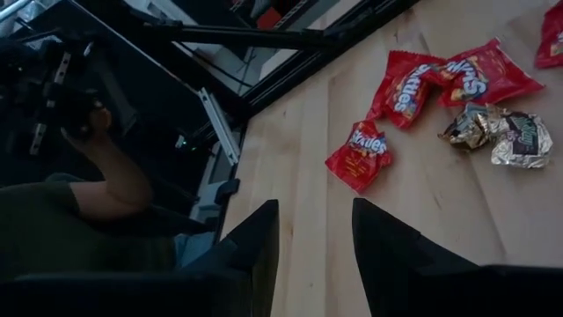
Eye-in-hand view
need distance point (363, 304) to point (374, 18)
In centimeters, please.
about 36 centimeters
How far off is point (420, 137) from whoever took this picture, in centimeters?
about 26 centimeters
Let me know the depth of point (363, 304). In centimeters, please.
about 22 centimeters
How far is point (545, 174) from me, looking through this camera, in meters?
about 0.18 meters
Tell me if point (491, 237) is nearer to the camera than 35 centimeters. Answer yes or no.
yes
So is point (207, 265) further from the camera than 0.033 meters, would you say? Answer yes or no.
yes
